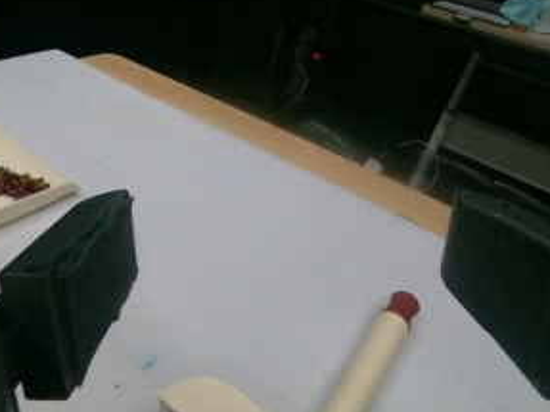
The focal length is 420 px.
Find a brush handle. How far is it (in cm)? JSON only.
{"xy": [399, 313], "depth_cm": 28.5}
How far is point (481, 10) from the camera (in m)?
1.142
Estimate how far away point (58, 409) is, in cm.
22.3
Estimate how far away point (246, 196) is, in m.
0.405
